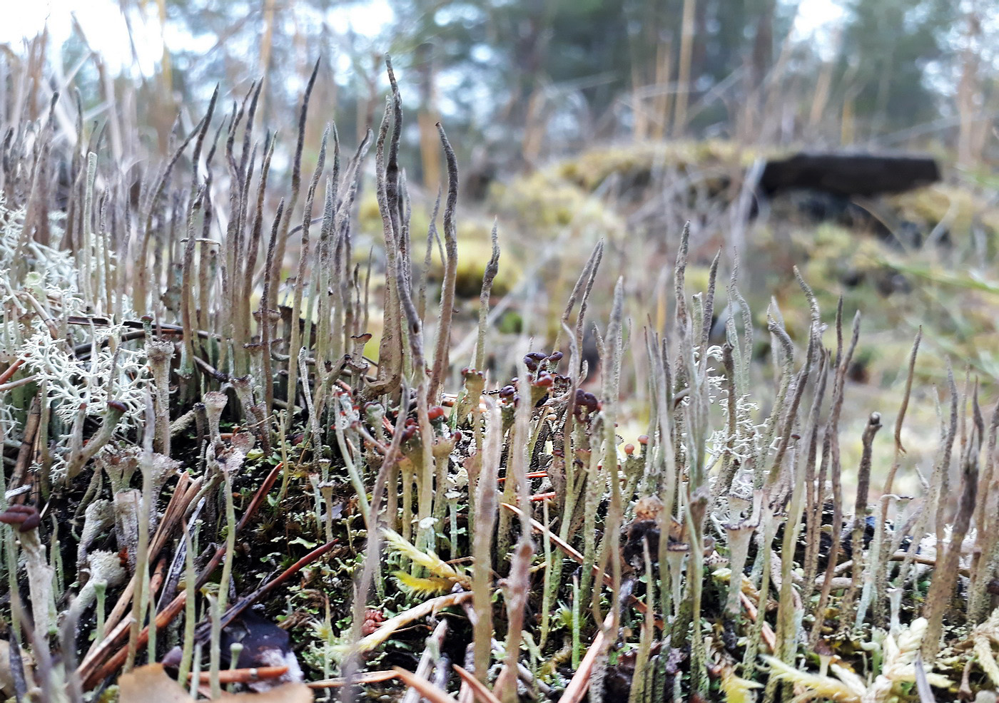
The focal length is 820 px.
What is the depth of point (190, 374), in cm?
30.8
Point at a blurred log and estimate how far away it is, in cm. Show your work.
Location: (849, 172)
Opposite edges: (761, 175), (939, 171)
Span in pixels = sqrt((939 - 761)**2 + (175 - 171)**2) = 178 px
True span ~ 22.0 cm
Distance = focal length * true span / span in pixels = 820 * 22.0 / 178 = 101.3 cm
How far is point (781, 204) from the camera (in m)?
1.05
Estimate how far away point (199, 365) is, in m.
0.31
